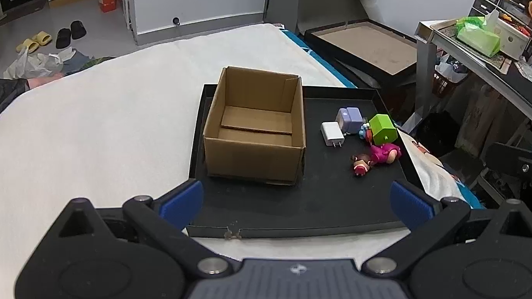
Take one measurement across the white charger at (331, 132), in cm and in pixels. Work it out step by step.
True span ≈ 5.1 cm
Edge pixels: (328, 121), (336, 146)
Span in pixels = sqrt((336 - 328)^2 + (146 - 121)^2) = 26 px
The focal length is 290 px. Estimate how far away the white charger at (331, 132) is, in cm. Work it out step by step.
Depth = focal length * true span / span in pixels = 290 * 5.1 / 26 = 56.9 cm
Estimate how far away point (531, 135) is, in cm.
57.7
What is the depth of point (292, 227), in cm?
39.1
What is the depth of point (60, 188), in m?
0.345
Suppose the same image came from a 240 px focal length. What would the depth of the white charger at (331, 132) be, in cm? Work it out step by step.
Depth = focal length * true span / span in pixels = 240 * 5.1 / 26 = 47.1 cm
